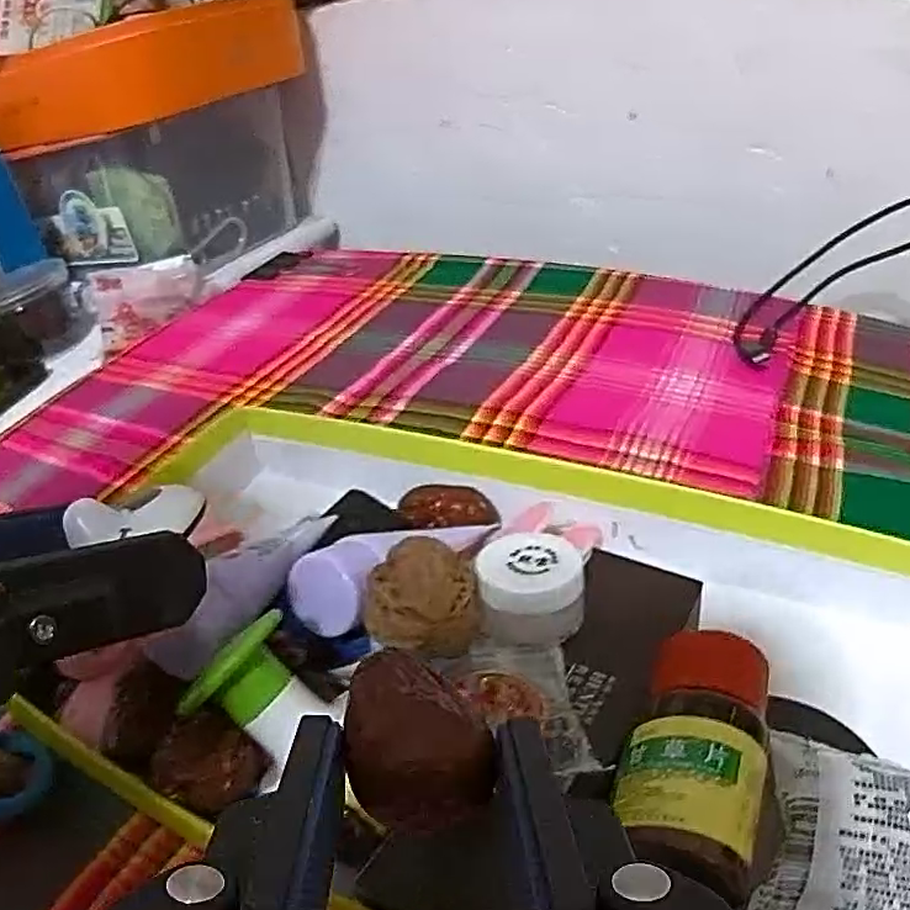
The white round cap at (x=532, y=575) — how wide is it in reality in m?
~0.026m

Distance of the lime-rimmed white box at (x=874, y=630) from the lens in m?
~0.208m

